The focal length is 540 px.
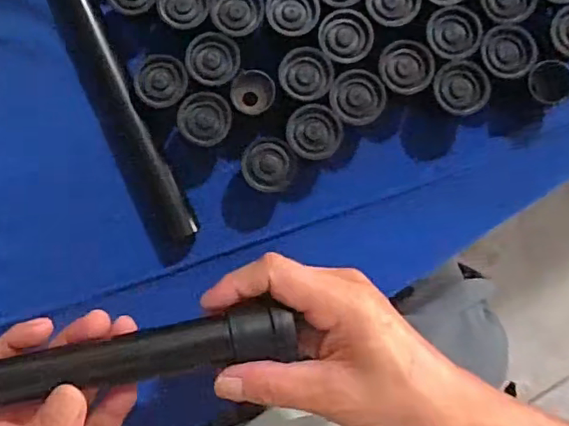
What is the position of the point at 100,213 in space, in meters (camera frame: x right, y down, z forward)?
(-0.135, 0.000, 0.373)

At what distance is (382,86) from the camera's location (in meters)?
0.352

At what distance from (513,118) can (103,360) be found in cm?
31.8

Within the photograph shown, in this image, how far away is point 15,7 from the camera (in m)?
0.347

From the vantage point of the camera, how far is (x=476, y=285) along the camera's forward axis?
21.06 inches

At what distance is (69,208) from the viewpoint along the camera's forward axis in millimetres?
371

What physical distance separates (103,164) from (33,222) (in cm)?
6.6

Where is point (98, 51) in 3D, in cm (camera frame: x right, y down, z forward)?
(-12.9, -11.1, 34.2)

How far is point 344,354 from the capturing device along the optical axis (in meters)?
0.285

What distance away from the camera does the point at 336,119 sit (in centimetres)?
35.3

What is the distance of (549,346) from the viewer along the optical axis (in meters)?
1.145

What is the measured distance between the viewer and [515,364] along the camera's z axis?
3.768 ft

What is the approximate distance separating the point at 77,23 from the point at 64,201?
0.128m

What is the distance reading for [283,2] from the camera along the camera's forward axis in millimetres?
343

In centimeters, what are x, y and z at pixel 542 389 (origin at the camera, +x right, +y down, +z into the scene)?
(45.5, 31.1, 113.7)
